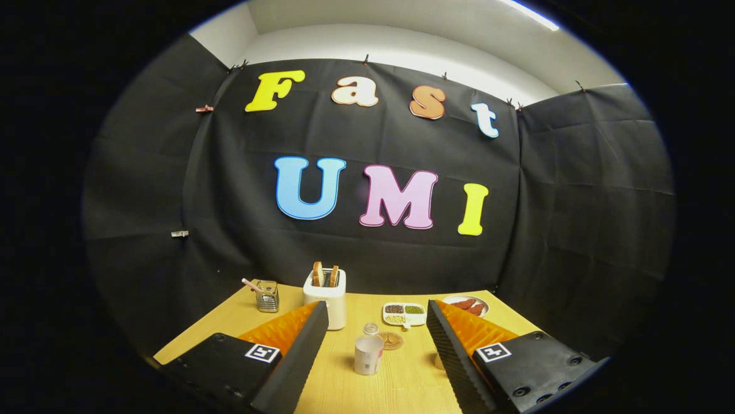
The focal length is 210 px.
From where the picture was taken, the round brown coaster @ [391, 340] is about 44.0 cm away.
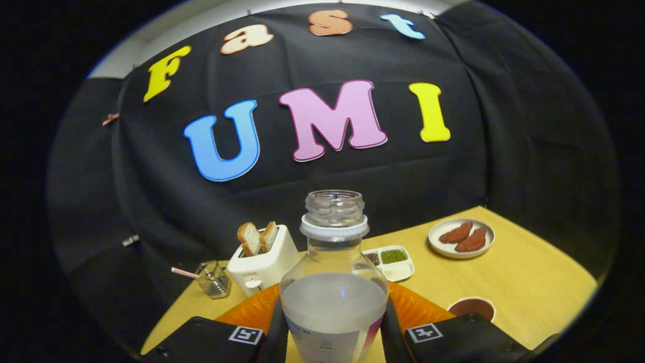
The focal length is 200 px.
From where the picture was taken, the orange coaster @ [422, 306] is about 7.8 cm away.
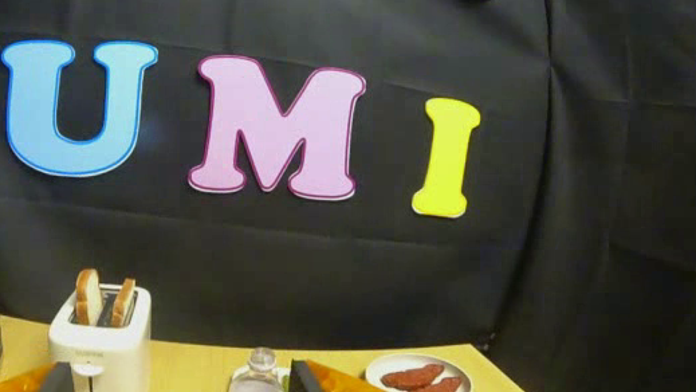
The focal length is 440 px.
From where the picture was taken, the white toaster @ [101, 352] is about 40.7 cm away.
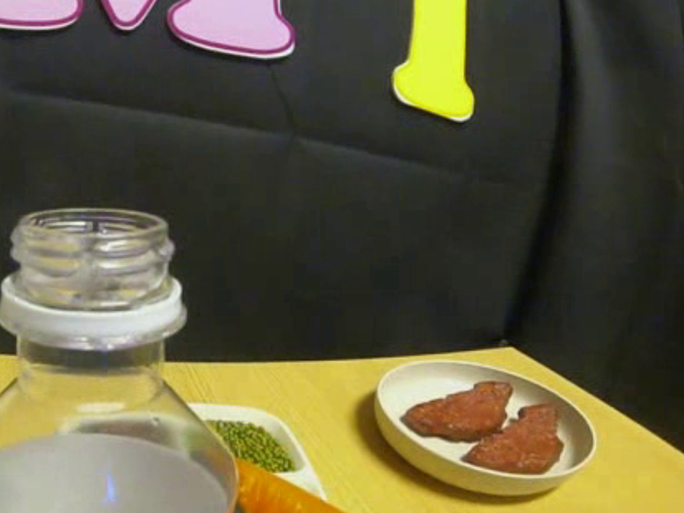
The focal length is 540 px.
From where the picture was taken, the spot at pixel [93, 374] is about 8.6 cm away.
